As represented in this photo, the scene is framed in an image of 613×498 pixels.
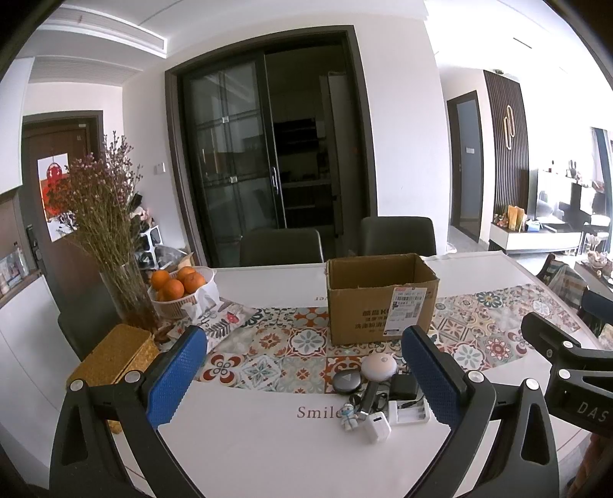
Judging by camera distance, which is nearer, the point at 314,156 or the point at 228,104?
the point at 228,104

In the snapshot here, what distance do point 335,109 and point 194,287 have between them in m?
1.668

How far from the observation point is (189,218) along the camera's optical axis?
1.852m

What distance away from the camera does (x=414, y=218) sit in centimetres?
103.1

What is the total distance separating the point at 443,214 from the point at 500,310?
1332 millimetres

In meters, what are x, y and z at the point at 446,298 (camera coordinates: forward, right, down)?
(0.612, 0.430, 0.114)

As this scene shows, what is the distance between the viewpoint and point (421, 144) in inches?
55.60

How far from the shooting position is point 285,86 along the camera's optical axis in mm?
2006

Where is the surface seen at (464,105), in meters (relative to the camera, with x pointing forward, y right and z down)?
(2.347, 2.437, -2.351)

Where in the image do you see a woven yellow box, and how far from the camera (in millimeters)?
[113,354], 386 millimeters

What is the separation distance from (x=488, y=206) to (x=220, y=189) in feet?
10.225

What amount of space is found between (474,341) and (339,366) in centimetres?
33.7

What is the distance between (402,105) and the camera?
1.309 meters

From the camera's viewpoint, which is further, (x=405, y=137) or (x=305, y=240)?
(x=405, y=137)

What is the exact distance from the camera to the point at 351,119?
62.42 inches

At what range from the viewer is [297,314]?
0.653 meters

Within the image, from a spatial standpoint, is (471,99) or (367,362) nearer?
(367,362)

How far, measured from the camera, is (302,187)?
3.227 meters
